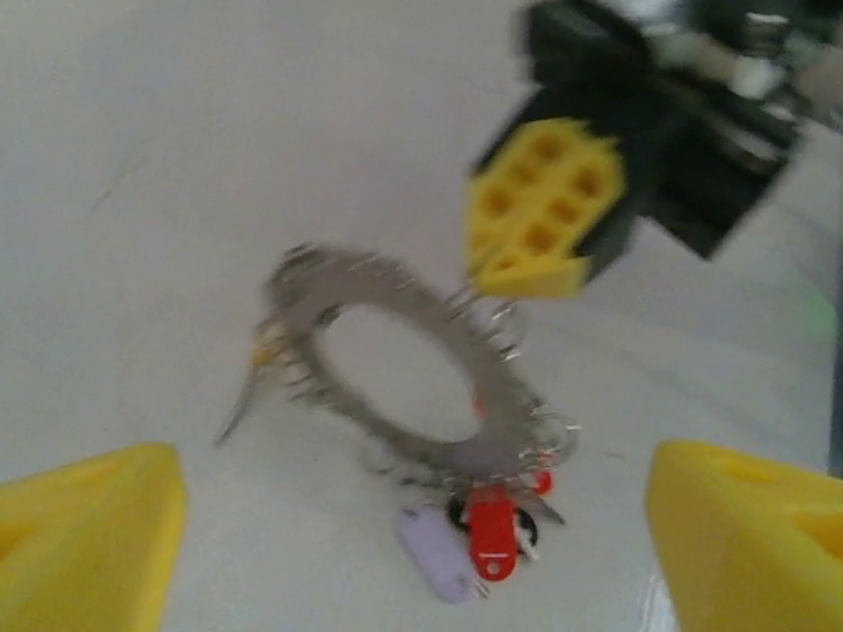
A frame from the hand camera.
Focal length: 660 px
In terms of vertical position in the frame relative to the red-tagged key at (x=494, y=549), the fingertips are further up.
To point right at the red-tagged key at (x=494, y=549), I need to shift 1.6 in right and 7.9 in down.
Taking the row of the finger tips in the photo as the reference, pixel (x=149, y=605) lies below it.
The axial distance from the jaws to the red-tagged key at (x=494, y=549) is 5.8 in.
